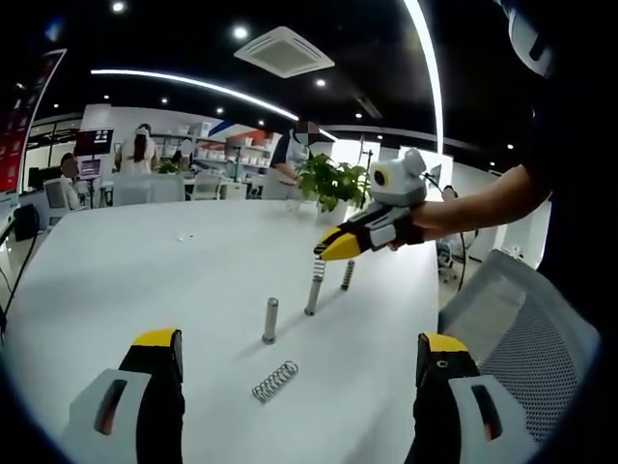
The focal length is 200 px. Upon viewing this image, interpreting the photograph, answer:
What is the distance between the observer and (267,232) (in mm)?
660

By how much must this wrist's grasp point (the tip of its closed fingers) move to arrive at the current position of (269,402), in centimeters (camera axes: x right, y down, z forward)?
(-3.5, 8.4, 2.0)

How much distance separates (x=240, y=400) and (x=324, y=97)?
15.890 ft

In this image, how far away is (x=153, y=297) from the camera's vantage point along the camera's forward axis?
0.228 m

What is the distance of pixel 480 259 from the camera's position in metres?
3.770

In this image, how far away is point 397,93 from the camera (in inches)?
109.45

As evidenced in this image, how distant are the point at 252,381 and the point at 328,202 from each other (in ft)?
2.703

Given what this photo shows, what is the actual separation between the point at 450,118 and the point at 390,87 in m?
1.395

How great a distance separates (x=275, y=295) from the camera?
0.316 metres

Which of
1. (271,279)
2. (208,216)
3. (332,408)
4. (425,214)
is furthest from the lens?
(208,216)

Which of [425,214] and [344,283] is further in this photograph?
[344,283]

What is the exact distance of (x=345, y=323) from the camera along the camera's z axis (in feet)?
0.888

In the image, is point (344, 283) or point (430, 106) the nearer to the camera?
point (344, 283)

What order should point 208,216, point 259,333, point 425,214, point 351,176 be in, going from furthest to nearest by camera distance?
point 351,176 → point 208,216 → point 425,214 → point 259,333

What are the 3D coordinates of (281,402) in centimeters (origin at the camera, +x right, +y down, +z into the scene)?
(-2.1, 14.3, 13.8)

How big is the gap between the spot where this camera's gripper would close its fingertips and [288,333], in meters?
0.133

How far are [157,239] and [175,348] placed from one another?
47.4cm

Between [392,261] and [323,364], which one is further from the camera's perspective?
[392,261]

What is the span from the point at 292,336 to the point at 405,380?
0.147 meters

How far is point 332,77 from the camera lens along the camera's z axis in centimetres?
283.7

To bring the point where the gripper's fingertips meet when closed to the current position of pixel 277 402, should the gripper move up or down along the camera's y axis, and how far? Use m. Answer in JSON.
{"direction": "down", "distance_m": 0.084}

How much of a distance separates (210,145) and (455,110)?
5.649 meters

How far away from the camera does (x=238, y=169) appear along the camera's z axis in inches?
154.06

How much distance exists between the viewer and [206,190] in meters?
2.747

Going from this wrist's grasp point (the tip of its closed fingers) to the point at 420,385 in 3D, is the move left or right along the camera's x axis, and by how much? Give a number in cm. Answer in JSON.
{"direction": "right", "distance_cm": 5.0}

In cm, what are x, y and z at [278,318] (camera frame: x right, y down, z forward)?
(-3.6, 10.5, 26.1)

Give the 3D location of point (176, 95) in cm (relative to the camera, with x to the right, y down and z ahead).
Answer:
(-318.8, -358.7, 330.7)
